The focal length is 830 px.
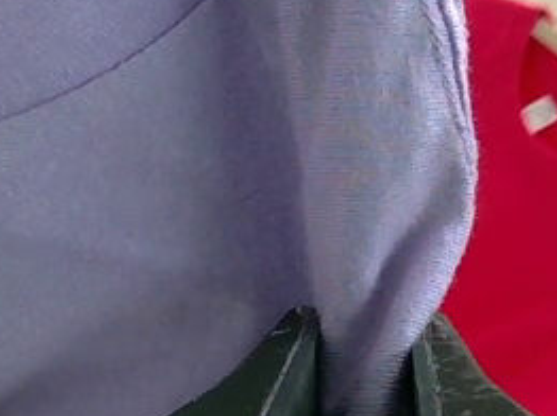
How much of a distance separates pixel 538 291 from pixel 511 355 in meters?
0.057

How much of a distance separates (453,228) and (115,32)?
0.259 ft

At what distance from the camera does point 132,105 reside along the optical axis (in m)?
0.167

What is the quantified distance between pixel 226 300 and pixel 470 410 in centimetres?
8.2

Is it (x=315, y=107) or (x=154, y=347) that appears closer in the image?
(x=315, y=107)

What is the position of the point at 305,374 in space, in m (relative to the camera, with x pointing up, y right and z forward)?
(-0.023, 0.004, 0.114)

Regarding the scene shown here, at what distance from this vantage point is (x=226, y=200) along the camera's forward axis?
0.167 m

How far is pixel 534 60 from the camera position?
68.8 cm

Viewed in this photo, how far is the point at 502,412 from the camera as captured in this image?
9.1 cm

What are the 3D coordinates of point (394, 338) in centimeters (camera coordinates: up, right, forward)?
(-1.9, 1.7, 12.1)

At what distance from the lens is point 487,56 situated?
70.3 centimetres

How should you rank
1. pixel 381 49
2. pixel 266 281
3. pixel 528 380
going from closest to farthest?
1. pixel 381 49
2. pixel 266 281
3. pixel 528 380

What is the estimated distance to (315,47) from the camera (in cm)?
13.4

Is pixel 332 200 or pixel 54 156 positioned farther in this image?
pixel 54 156

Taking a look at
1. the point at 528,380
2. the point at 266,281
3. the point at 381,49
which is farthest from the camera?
the point at 528,380

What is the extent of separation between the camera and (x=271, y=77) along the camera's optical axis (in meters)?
0.159

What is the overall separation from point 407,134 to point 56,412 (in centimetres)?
9.8

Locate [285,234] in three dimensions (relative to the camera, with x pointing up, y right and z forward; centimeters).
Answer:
(-0.5, 0.2, 16.2)

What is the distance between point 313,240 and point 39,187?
0.063 m

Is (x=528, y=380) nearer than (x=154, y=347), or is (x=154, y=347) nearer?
(x=154, y=347)

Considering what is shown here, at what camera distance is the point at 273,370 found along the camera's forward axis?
110 millimetres

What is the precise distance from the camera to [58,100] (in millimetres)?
168

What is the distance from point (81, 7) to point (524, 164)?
1.822 ft
